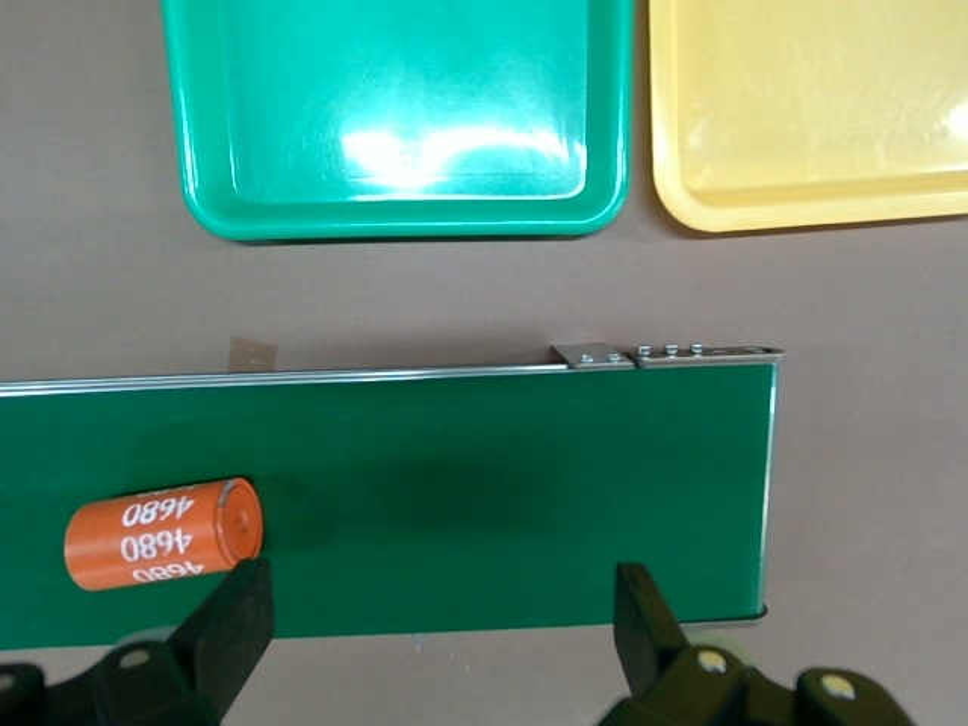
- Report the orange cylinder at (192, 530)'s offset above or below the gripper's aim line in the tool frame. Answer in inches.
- It's 1.3in down in the gripper's frame.
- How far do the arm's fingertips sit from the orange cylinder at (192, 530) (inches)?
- Looks like 7.0in.
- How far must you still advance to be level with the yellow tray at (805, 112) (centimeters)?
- The yellow tray at (805, 112): 20.4cm.
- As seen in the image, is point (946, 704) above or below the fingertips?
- Point (946, 704) appears below the fingertips in the image.
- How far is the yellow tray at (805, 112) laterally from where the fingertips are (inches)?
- My estimate is 8.0in right.
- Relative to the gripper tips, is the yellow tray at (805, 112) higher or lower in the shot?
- In the shot, the yellow tray at (805, 112) appears higher than the gripper tips.
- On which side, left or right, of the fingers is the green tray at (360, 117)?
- Going by the photo, left.
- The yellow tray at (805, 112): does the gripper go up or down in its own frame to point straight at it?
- Move the gripper up.
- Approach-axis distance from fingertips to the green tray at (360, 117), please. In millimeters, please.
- Around 203mm forward.
